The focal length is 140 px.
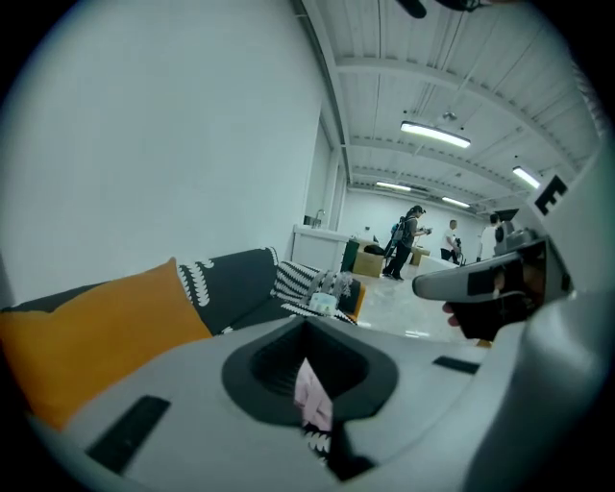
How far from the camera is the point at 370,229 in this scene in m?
4.160

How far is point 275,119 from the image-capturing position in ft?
2.221

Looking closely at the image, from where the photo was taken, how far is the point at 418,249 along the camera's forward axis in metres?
3.820

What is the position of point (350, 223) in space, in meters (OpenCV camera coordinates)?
(1.235, -0.769, 4.296)

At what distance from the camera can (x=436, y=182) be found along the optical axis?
9.753 feet

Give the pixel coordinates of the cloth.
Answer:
(313, 396)

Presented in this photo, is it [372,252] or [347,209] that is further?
[347,209]

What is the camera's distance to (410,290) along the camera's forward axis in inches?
79.67

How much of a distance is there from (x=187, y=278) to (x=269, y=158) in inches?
28.66

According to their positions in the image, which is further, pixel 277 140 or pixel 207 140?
pixel 277 140

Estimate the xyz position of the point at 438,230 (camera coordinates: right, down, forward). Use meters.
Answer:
(4.059, -0.584, 3.675)

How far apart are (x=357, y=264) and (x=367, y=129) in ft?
8.051

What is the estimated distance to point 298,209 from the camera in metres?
1.265

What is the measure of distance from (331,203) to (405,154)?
1848mm

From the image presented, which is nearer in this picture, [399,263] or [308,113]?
[308,113]

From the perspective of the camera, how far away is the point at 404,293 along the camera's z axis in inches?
75.16

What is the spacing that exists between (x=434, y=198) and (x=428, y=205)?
1.043 feet

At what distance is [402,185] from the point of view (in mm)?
3472
